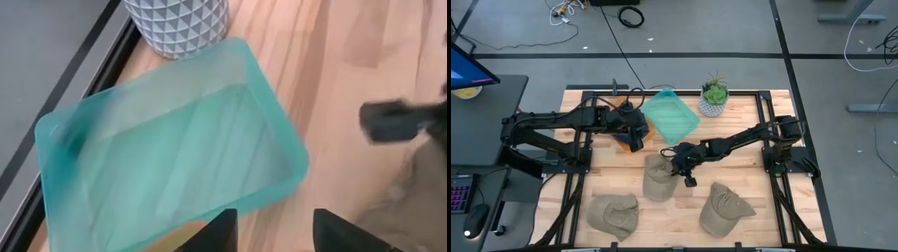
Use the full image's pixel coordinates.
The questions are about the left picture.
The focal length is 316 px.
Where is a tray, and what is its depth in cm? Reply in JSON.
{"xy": [168, 168], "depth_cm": 37.5}
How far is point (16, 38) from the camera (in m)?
1.852
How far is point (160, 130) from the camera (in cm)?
39.7
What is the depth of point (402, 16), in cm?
41.8
